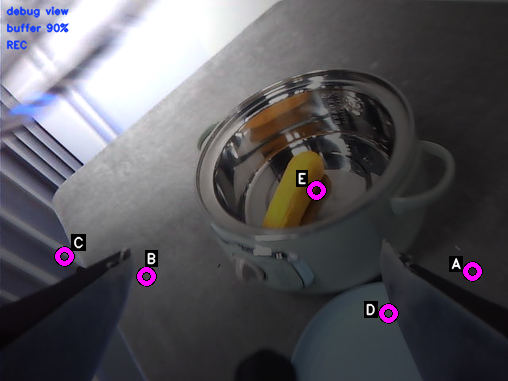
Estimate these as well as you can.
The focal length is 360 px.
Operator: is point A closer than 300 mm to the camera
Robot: No.
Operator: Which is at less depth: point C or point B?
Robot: Point B.
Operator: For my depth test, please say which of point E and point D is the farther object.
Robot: Point E.
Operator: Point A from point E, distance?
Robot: Approximately 185 mm.
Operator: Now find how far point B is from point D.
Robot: Approximately 342 mm.
